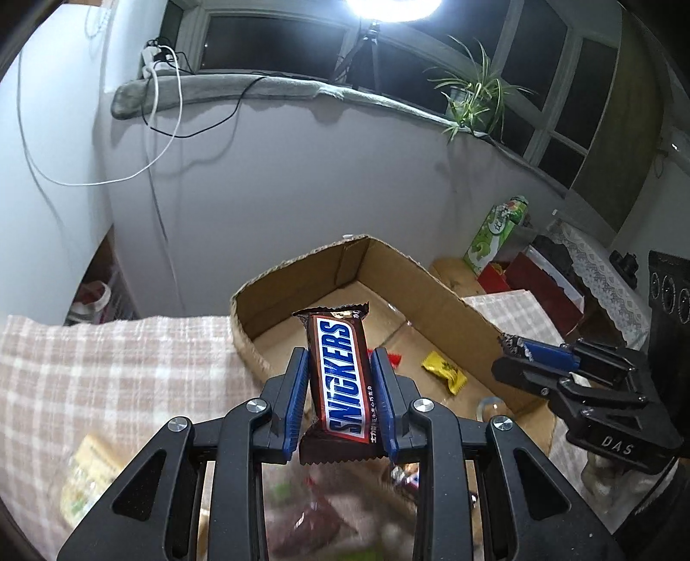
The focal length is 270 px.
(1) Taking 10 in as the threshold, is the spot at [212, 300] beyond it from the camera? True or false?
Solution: True.
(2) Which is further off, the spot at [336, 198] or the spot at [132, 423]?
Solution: spot at [336, 198]
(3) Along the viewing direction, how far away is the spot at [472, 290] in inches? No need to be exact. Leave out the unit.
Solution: 31
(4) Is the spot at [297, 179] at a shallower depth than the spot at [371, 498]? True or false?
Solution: False.
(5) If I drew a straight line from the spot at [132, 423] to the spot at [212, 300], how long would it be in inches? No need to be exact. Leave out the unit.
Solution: 24
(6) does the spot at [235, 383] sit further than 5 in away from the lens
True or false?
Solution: True.
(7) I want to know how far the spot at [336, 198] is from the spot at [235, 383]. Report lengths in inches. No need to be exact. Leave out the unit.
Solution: 20
